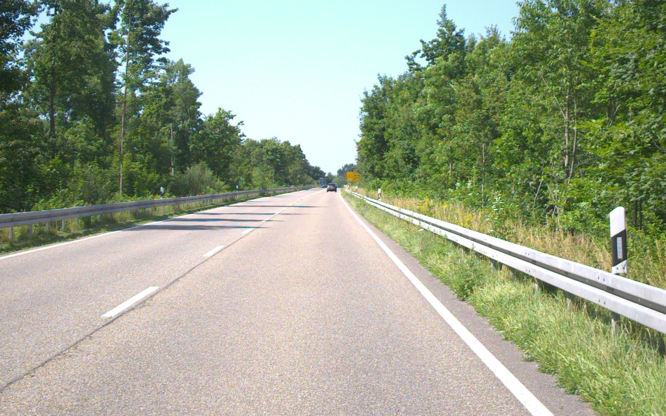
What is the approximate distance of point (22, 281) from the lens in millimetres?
18788

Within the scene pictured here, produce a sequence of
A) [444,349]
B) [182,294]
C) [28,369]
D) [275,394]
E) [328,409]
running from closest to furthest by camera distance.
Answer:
1. [328,409]
2. [275,394]
3. [28,369]
4. [444,349]
5. [182,294]

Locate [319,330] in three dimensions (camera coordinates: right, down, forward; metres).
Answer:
(-0.14, 1.25, 13.26)

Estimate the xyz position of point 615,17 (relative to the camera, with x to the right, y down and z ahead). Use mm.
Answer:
(6979, -4683, 31736)

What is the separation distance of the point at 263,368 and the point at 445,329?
347 centimetres

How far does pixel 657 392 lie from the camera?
8125 mm

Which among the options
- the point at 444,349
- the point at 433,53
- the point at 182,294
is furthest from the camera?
the point at 433,53

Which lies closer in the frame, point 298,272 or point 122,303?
point 122,303

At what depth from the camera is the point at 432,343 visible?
12261mm

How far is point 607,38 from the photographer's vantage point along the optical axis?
99.2 ft

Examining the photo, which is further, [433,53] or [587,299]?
[433,53]

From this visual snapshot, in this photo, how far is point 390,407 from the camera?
883 cm

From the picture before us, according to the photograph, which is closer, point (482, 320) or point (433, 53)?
point (482, 320)

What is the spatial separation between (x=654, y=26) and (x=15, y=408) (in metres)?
21.7

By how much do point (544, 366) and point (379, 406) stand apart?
2.43 m

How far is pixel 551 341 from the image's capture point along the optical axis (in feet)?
36.6

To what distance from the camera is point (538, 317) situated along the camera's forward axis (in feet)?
39.9

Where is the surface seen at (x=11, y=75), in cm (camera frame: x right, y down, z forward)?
(-1044, -425, 4164)

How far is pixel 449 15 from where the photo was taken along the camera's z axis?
228 feet

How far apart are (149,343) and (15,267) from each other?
35.0 ft

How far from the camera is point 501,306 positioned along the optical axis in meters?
14.3

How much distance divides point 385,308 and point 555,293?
211cm

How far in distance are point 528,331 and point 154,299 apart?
6.00 metres
